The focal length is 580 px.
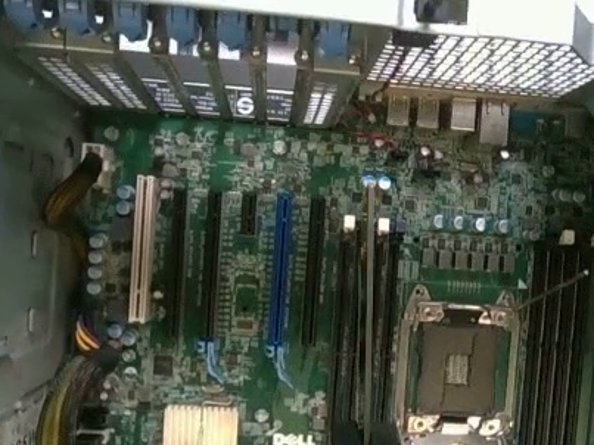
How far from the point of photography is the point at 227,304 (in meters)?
0.353

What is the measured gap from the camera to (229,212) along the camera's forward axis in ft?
1.172

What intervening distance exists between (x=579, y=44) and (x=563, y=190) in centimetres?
16.2

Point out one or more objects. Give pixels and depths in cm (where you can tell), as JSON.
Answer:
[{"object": "ram", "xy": [369, 317]}, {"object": "processor socket", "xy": [454, 367], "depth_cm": 35.9}]

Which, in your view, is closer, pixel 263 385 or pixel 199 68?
pixel 199 68

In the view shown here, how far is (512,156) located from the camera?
1.207ft

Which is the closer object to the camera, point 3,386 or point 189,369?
point 3,386

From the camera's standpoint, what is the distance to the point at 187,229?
353mm

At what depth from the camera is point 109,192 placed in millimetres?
354

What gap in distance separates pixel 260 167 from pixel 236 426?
0.160 metres

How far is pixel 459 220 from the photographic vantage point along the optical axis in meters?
0.356

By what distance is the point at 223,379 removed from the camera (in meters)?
0.349

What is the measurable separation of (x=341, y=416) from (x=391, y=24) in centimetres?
23.4

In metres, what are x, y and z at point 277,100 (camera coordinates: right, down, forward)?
(-0.010, -0.063, 0.313)

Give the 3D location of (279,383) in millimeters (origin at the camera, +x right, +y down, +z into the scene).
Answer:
(-11, 100, 351)

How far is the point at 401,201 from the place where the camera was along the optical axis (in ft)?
1.189

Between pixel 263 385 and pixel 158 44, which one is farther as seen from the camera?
pixel 263 385

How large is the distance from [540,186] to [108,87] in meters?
0.263
